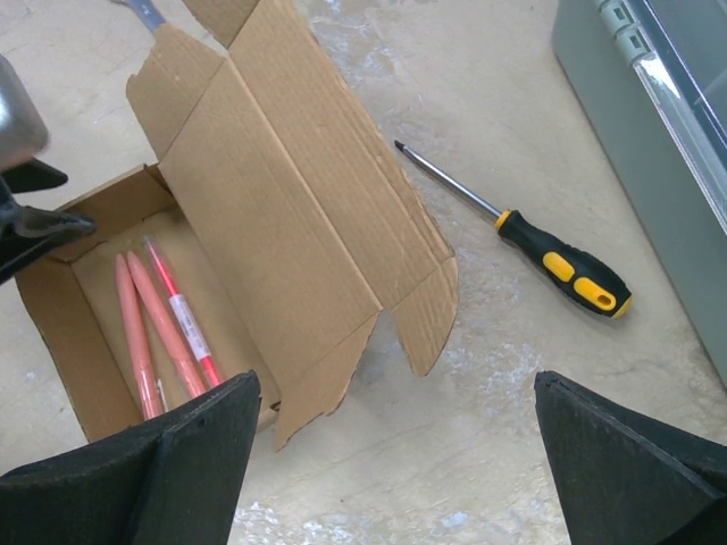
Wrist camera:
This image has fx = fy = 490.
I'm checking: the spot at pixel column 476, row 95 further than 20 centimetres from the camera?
Yes
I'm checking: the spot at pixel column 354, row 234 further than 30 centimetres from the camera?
No
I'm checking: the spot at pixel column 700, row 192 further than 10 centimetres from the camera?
Yes
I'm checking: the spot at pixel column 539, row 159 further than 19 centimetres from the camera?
Yes
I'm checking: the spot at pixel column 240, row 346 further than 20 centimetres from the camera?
Yes
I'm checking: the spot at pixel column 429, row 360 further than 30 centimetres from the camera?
No
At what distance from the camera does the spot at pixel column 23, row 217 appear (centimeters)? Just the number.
23
